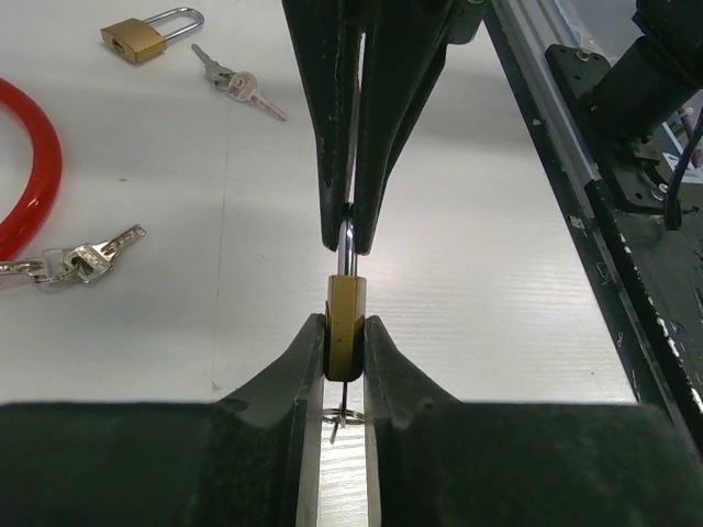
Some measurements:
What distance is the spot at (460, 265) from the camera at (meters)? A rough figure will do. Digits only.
0.27

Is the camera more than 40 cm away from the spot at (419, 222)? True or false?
false

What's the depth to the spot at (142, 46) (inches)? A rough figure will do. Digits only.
11

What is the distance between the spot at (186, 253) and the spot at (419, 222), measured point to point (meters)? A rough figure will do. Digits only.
0.14

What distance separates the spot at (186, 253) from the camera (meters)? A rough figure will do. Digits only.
0.22

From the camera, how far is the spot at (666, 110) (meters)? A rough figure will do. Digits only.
0.34

